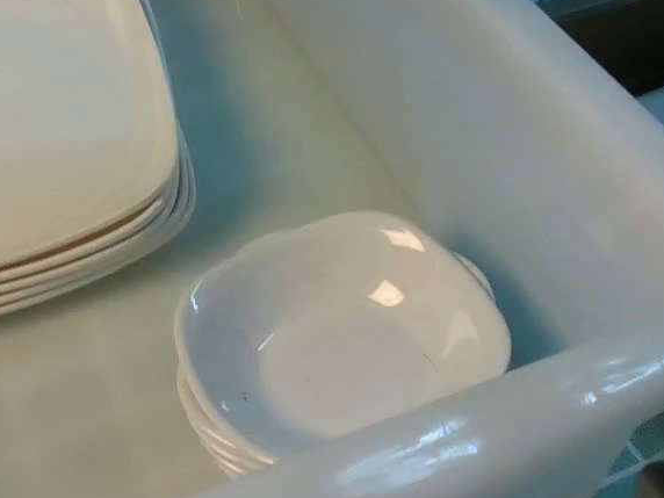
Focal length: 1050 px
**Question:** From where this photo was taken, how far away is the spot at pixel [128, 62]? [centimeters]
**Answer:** The camera is 57 cm from the spot at pixel [128, 62].

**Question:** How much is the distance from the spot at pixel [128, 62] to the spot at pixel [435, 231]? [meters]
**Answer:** About 0.19 m apart.

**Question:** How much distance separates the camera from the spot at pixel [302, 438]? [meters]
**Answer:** It's 0.42 m away.

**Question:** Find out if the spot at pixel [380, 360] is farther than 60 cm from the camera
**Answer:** nope

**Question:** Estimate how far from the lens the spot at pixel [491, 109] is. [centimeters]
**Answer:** About 44 cm.

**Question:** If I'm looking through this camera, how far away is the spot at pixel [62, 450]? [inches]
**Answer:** It's 18 in away.

